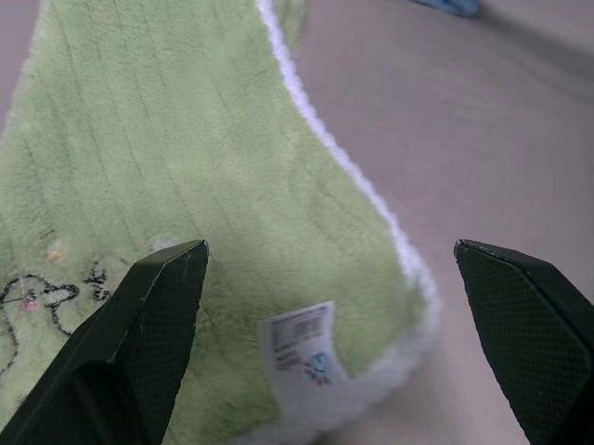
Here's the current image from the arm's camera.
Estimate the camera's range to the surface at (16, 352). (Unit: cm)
Roughly 10.0 centimeters.

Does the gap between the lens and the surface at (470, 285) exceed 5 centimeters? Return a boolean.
True

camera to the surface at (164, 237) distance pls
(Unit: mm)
Roughly 125 millimeters.

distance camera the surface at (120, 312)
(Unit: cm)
Roughly 6.4 centimeters.

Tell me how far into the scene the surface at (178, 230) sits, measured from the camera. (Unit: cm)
Roughly 12.8 centimeters.

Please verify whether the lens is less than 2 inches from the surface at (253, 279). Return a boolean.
False

